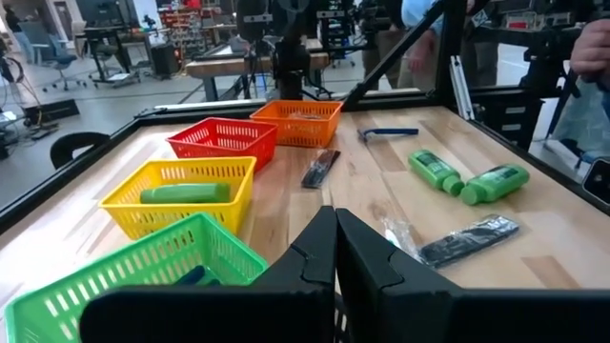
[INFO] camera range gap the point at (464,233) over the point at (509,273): 6.2 centimetres
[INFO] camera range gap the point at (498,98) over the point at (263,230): 45.2 centimetres
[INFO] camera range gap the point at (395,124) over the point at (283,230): 34.2 centimetres
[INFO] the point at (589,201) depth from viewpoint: 41.6 centimetres
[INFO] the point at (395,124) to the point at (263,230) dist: 47.9 centimetres
